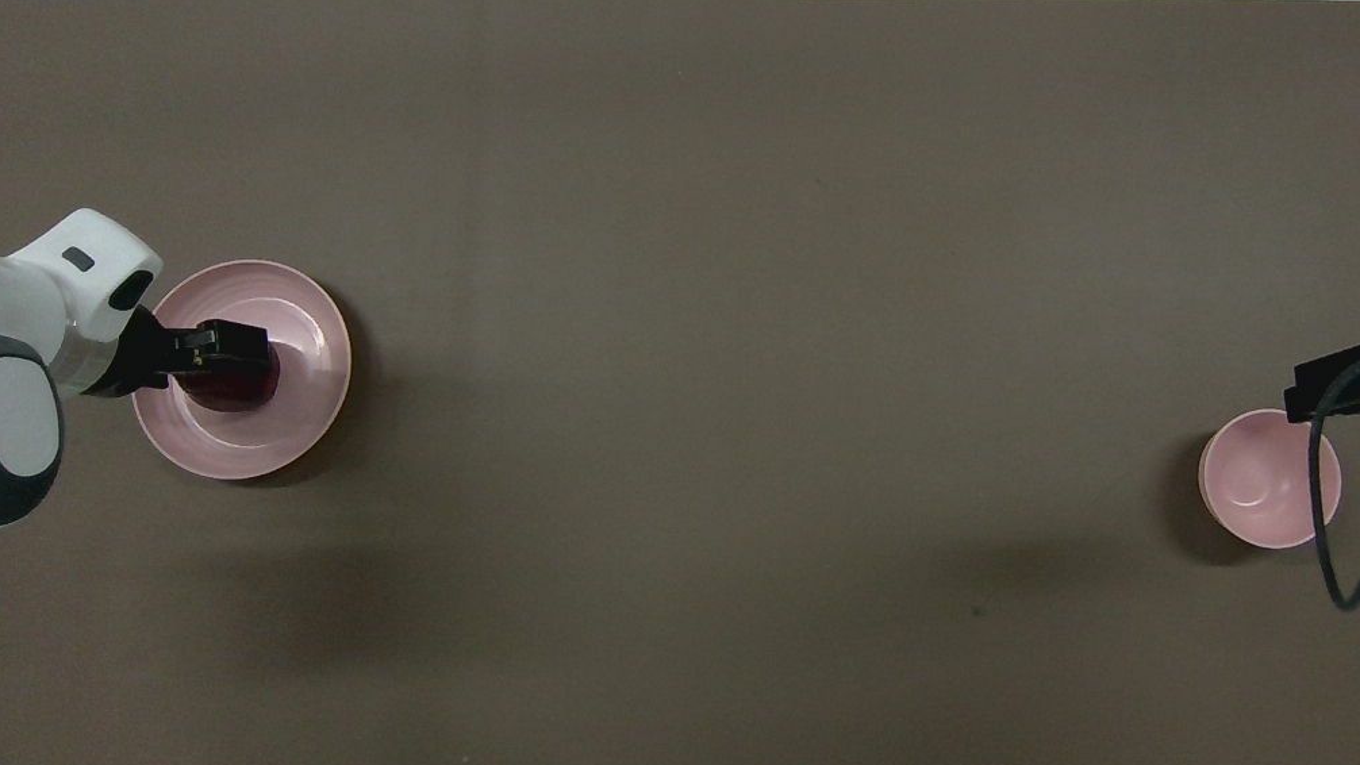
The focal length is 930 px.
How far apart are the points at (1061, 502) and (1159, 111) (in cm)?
40.0
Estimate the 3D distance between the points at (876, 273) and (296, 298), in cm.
54.8
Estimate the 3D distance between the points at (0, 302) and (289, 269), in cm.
31.9
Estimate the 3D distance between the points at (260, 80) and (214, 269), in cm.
20.1
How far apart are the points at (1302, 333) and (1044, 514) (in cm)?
30.8
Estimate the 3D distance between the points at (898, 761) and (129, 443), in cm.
76.4
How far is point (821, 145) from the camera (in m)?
0.910
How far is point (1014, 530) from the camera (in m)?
0.858
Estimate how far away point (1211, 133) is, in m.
0.922
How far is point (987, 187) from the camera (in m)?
0.903
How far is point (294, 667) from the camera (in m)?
0.824
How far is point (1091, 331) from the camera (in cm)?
88.8
